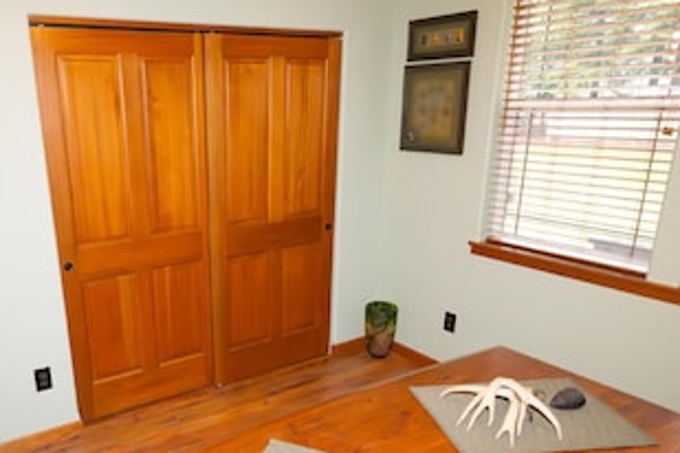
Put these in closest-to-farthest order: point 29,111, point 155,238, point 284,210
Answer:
1. point 29,111
2. point 155,238
3. point 284,210

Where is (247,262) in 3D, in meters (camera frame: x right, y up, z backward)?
(-0.56, -0.22, -3.03)

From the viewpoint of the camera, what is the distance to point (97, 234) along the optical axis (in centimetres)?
243

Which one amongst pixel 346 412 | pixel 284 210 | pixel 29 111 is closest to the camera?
pixel 346 412

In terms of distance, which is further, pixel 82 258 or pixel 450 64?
pixel 450 64

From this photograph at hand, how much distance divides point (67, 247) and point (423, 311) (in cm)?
215

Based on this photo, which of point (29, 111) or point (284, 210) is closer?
point (29, 111)

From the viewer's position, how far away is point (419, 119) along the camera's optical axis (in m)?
3.31

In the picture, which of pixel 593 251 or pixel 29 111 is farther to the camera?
pixel 593 251

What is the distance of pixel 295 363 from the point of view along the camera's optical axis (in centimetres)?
339

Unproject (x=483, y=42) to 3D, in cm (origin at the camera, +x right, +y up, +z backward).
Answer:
(67, 91, -303)

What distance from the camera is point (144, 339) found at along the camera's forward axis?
8.80 feet

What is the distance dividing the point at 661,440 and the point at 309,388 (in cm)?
196

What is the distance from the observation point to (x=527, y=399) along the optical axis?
1514 millimetres

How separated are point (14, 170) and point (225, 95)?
1108 millimetres

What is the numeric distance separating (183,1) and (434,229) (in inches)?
72.9

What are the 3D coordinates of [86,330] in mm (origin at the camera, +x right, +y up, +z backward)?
(-1282, -529, -2455)

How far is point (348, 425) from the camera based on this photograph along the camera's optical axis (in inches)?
56.4

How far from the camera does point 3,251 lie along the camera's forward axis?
7.01 feet

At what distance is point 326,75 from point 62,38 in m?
1.46

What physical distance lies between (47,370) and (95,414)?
15.2 inches

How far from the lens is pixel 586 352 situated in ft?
9.05

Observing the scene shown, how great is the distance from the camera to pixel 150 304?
105 inches
